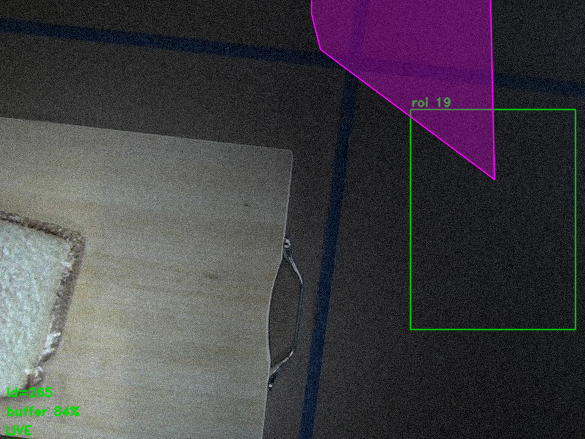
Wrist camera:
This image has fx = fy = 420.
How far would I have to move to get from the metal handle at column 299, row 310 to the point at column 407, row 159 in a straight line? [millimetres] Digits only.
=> 142
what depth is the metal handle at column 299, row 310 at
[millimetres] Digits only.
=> 325
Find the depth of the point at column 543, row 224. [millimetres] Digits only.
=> 322
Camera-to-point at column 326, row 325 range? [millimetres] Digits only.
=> 326
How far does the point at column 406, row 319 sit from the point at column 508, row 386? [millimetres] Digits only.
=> 95
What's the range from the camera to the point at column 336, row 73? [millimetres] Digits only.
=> 319
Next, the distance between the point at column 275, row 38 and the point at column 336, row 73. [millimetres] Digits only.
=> 53
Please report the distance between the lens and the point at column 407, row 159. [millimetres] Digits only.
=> 321
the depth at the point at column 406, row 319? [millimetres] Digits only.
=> 326
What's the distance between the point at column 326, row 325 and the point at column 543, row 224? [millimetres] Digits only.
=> 182
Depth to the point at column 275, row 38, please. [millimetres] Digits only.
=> 318
